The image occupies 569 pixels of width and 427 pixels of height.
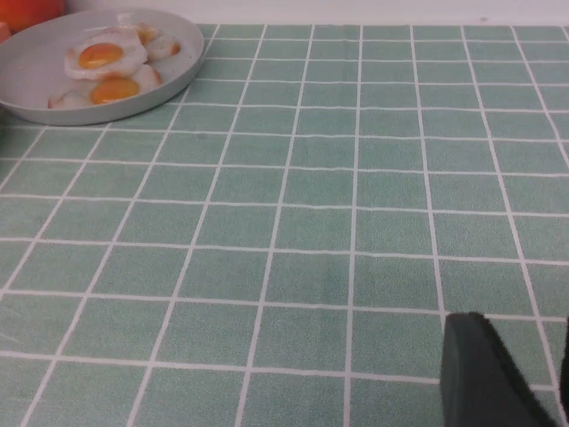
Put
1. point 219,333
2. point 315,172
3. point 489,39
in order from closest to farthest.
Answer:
point 219,333 < point 315,172 < point 489,39

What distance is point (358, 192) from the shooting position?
1.158ft

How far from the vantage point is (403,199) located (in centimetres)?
34.5

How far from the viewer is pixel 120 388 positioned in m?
0.258

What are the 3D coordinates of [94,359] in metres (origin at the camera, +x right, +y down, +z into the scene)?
(-0.094, 0.072, 0.270)

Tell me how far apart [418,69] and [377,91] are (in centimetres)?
5.2

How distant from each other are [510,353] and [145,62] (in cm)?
39.5

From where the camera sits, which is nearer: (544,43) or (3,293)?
(3,293)

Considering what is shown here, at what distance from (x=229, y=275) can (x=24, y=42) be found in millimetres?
349

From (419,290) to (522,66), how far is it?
280mm

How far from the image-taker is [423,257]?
0.307m

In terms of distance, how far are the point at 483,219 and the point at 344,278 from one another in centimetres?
10.0

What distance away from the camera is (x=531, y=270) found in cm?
29.5

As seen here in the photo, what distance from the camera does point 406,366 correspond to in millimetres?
256

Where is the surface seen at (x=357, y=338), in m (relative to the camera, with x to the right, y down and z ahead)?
(0.037, 0.063, 0.269)

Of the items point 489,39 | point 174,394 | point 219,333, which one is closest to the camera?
point 174,394

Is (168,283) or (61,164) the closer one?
(168,283)

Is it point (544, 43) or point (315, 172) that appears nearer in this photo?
point (315, 172)

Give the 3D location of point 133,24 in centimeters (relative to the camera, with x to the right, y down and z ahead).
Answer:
(-14.9, -18.6, 54.4)

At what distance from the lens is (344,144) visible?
393 millimetres

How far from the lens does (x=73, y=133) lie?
42.3 centimetres

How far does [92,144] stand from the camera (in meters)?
0.410

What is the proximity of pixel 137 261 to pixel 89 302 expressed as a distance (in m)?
0.035
